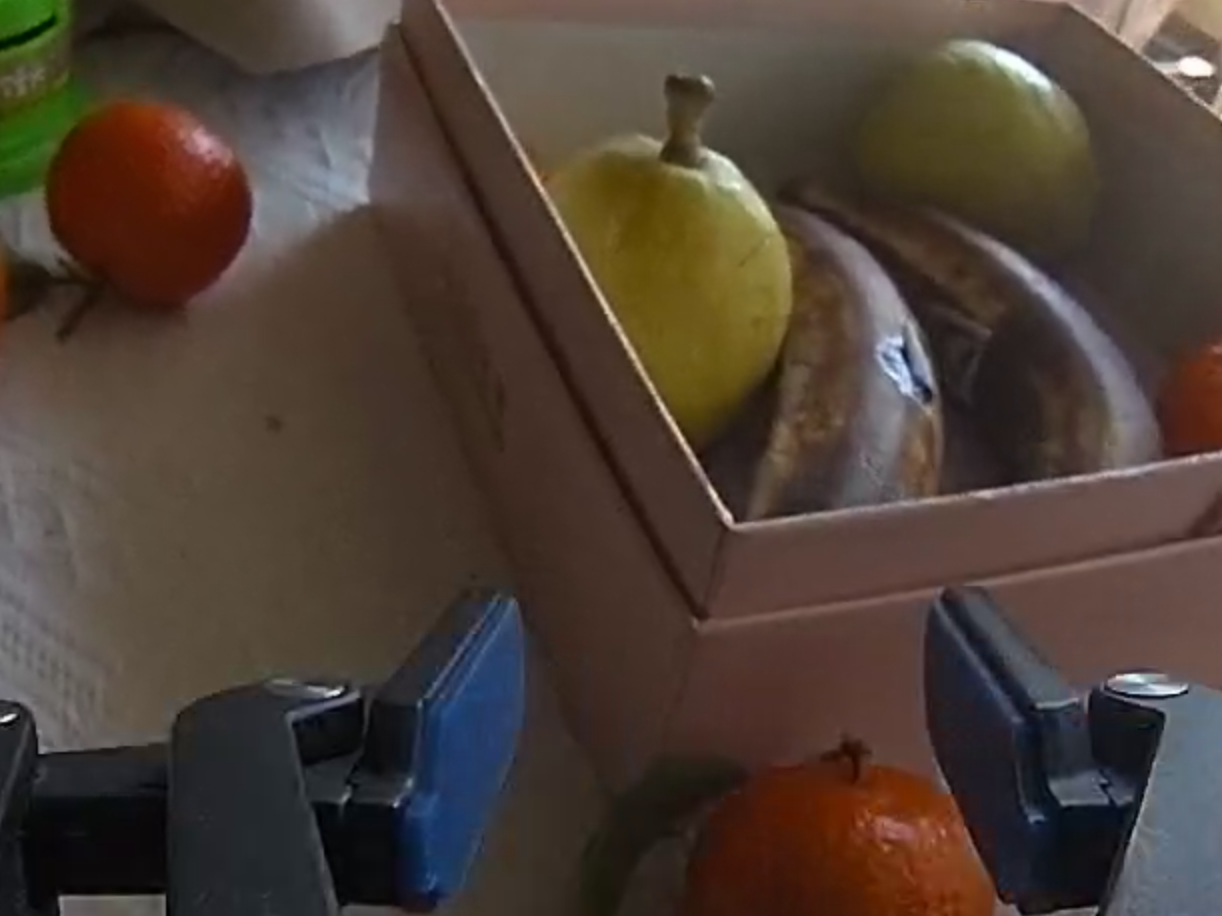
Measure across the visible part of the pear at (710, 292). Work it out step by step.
Physical span ≈ 5.4 cm
Endpoints: (627, 137), (759, 384)
Span in pixels = √((759 − 627)² + (384 − 137)²) = 280 px
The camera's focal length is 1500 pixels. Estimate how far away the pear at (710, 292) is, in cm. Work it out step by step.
Depth = focal length × physical span ÷ span in pixels = 1500 × 5.4 ÷ 280 = 28.9 cm
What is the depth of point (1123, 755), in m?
0.104
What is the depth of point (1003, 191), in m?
0.377
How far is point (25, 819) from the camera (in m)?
0.083
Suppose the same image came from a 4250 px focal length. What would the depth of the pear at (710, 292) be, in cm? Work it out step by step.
Depth = focal length × physical span ÷ span in pixels = 4250 × 5.4 ÷ 280 = 82.0 cm
